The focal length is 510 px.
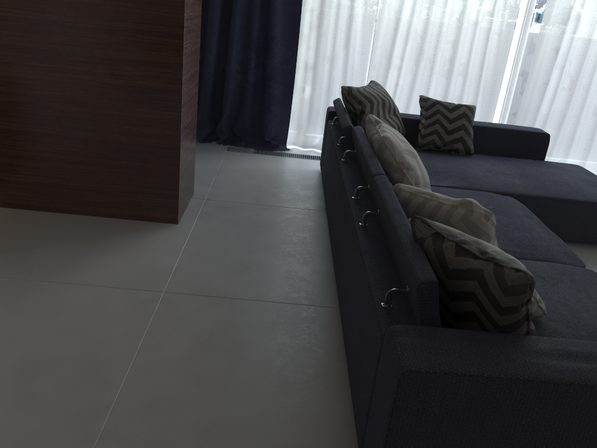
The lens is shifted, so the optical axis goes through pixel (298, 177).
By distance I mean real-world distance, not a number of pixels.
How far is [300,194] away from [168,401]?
76.9 inches

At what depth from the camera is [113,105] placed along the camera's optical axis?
8.51 feet

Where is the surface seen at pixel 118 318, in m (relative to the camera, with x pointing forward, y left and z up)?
(1.99, 0.70, -0.54)

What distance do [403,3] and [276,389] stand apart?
319 centimetres

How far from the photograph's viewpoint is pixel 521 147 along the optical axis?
12.4 ft

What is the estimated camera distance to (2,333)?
1.84 metres

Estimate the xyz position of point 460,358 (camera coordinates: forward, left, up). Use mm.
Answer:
(1178, -371, -412)

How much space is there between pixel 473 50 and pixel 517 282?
335 cm

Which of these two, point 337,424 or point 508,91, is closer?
point 337,424

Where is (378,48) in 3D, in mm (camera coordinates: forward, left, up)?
(4176, -645, 1053)

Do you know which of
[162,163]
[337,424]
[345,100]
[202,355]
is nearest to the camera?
[337,424]

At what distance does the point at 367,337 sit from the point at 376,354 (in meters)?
0.14

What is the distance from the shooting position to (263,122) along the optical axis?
4.29 meters

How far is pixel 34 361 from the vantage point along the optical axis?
5.65 feet

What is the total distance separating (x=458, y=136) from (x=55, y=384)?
2.83 m

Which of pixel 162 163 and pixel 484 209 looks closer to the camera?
pixel 484 209

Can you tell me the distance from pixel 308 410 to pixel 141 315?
77cm

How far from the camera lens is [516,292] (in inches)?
48.1

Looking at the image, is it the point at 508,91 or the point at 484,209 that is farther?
the point at 508,91

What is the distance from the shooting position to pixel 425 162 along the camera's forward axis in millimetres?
3259

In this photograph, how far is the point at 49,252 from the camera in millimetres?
2392

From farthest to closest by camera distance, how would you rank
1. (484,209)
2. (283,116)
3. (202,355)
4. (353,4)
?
1. (283,116)
2. (353,4)
3. (202,355)
4. (484,209)

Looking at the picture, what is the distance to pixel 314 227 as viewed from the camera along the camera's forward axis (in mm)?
2965
